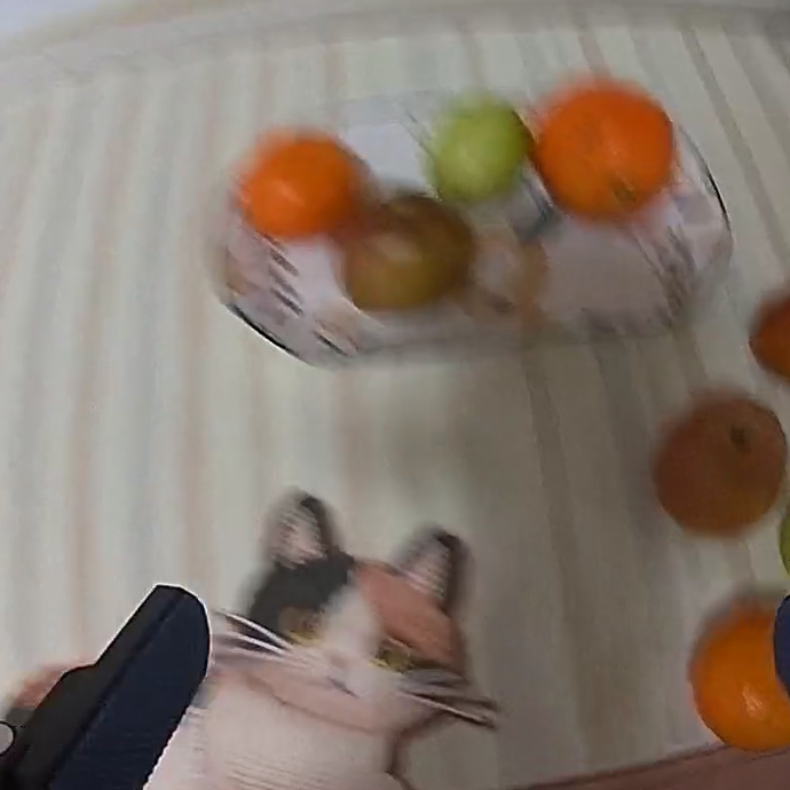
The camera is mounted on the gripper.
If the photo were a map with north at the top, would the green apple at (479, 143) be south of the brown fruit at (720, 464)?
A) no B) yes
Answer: A
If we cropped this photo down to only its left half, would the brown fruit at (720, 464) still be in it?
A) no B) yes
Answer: A
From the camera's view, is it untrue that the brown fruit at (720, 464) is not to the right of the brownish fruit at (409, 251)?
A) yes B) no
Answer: A
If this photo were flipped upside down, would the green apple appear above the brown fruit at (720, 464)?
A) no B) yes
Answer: A
